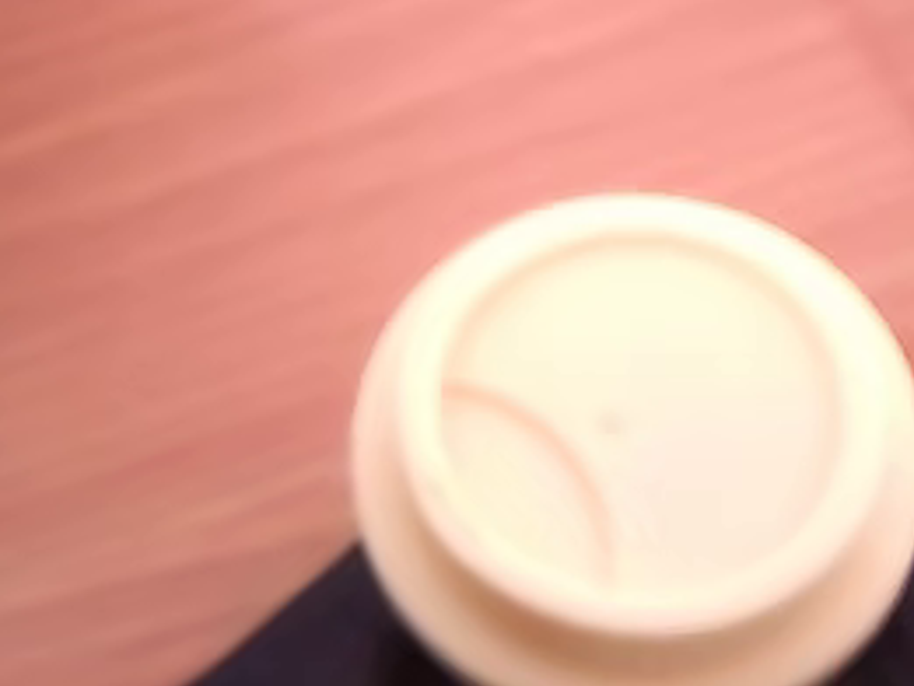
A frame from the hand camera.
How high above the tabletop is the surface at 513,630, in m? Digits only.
0.047

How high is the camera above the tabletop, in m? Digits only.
0.137

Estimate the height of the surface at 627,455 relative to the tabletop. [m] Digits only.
0.049

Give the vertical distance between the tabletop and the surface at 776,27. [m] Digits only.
0.000

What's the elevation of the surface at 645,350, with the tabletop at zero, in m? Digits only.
0.049

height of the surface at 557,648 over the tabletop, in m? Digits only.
0.047

